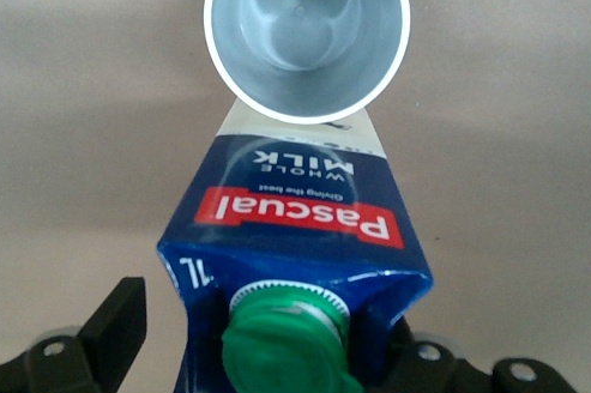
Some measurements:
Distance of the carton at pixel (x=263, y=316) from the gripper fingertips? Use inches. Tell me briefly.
Around 2.3 in to the carton at pixel (x=263, y=316).
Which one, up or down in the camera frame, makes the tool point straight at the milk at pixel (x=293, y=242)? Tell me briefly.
Up from the camera's view.
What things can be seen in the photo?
milk carton with green cap, pale cup, black gripper fingers, plain beige-grey surface
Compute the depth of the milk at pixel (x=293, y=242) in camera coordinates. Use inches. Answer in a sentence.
It's 4.7 in away.
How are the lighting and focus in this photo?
The lighting is fairly even and the picture is a little soft, but the large printed text is readable.
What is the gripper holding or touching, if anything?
a blue milk carton
